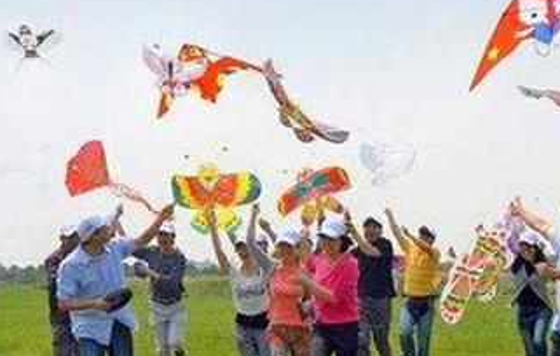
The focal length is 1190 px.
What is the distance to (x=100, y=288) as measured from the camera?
11172 millimetres

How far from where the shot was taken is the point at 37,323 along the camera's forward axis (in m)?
30.2

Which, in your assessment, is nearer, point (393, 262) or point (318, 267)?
point (318, 267)

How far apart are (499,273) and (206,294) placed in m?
32.2

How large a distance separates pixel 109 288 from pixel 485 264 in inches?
411

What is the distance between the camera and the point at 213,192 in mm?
15054

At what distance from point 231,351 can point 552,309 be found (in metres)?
6.89

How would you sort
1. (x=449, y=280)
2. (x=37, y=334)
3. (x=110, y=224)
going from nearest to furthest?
1. (x=110, y=224)
2. (x=449, y=280)
3. (x=37, y=334)

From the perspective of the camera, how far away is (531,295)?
1533 centimetres

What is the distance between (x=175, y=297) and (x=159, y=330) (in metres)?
0.52

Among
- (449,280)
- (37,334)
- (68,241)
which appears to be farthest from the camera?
(37,334)

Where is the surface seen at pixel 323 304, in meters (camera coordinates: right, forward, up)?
(0.43, 11.80, -1.25)

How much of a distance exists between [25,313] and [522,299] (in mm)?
23660

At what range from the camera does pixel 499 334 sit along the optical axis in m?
24.0

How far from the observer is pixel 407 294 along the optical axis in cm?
1702

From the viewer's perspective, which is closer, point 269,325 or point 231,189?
point 269,325

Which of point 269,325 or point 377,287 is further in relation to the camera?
point 377,287

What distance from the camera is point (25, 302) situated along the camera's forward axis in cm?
4534

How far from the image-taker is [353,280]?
1180 cm

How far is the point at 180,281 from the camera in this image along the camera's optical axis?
1533 cm

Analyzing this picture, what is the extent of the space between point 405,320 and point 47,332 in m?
11.6

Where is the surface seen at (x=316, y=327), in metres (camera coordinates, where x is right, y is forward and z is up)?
(0.37, 11.90, -1.49)

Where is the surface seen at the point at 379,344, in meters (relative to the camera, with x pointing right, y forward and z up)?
(1.29, 15.43, -2.16)
